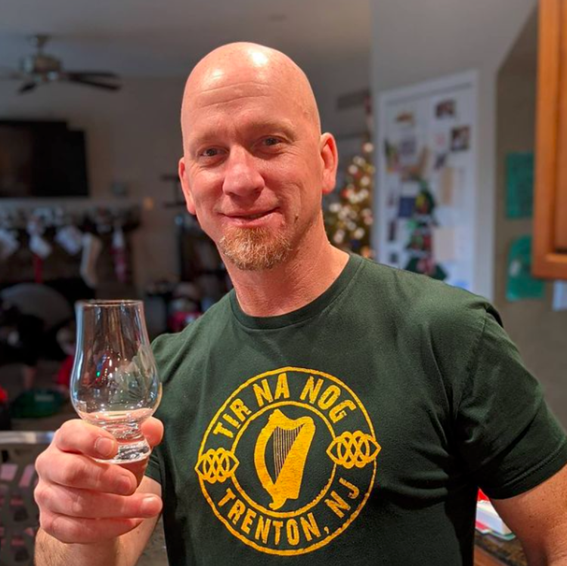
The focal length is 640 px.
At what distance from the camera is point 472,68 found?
2.75m

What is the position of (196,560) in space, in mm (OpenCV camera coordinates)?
(-137, 440, 1021)

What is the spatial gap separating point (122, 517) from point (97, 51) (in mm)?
6251

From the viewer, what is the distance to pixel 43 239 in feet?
24.9

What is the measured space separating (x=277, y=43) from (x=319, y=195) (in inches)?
208

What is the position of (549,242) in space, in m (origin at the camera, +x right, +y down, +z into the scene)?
(0.72, -0.11, 1.74)

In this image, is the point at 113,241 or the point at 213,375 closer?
the point at 213,375

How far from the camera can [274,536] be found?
0.94 m

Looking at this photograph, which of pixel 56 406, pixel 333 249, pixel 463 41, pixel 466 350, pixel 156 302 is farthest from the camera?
pixel 156 302

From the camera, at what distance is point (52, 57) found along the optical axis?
5.73 meters

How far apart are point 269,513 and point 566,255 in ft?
3.79

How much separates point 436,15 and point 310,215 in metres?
2.33

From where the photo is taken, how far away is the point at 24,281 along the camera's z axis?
295 inches

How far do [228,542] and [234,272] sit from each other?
42 centimetres

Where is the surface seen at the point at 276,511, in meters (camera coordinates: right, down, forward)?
(-0.01, 0.34, 0.95)

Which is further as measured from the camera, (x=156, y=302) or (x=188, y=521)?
(x=156, y=302)

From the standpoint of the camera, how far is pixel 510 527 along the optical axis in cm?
95

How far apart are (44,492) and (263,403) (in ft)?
1.11

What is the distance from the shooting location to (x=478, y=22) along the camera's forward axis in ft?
8.87

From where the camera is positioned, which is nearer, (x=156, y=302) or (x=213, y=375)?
(x=213, y=375)

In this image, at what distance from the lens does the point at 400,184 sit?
129 inches

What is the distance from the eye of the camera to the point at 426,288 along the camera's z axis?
103 centimetres

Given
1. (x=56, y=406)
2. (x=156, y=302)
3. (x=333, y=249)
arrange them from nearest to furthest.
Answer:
1. (x=333, y=249)
2. (x=56, y=406)
3. (x=156, y=302)
